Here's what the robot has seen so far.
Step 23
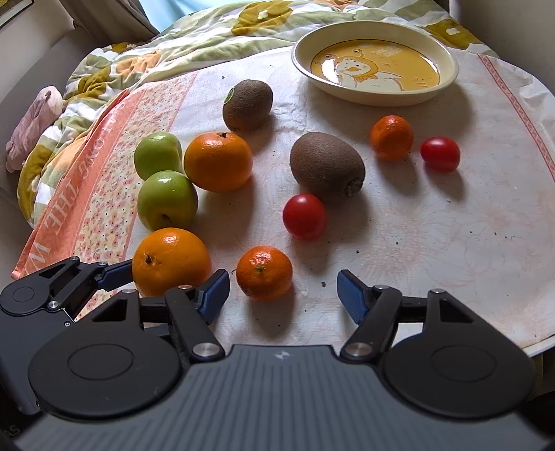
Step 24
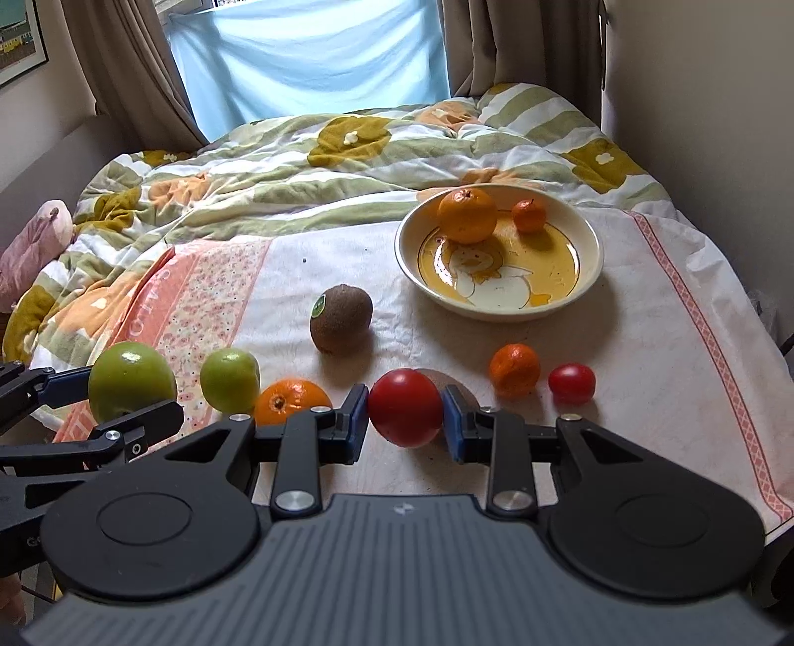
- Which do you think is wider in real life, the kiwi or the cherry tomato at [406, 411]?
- The kiwi.
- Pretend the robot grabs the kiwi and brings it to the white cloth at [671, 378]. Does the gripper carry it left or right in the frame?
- Right.
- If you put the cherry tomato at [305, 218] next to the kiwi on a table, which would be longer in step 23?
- The kiwi.
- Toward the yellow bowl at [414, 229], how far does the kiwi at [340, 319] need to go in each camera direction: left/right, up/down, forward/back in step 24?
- Right by 0.061 meters, then up by 0.088 meters, then forward by 0.085 meters.
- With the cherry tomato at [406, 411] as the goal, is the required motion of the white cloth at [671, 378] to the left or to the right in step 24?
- Left.
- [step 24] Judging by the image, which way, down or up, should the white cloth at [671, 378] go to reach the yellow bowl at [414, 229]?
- Up.
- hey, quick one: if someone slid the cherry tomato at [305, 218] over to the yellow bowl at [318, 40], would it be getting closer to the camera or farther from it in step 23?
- Farther.
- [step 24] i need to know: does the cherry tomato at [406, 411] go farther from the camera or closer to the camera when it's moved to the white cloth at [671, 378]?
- Farther.
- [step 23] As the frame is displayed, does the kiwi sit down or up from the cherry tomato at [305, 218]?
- Up.
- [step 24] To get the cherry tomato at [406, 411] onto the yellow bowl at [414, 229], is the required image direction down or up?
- Up.
